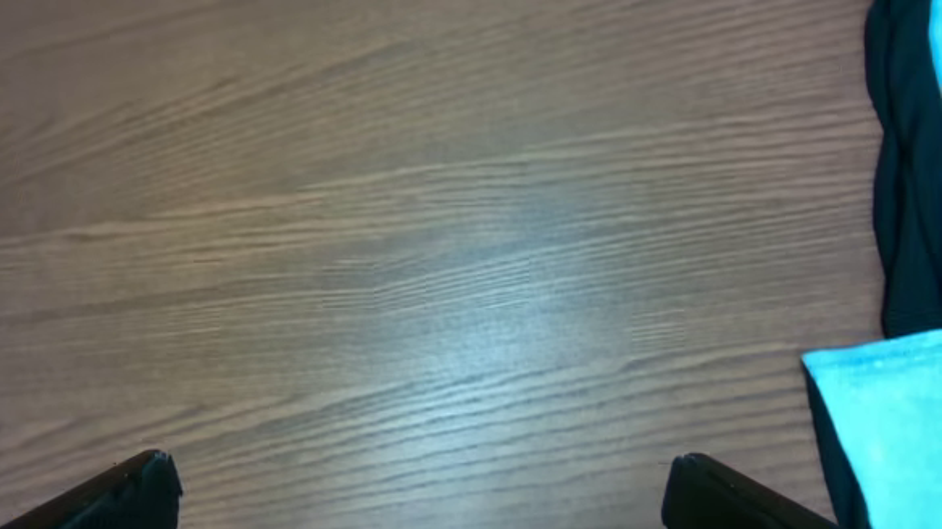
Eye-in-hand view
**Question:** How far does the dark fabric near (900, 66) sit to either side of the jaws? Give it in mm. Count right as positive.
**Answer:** 317

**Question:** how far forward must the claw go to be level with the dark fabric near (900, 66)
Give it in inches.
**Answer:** 12.1

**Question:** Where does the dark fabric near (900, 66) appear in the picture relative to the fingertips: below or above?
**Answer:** above

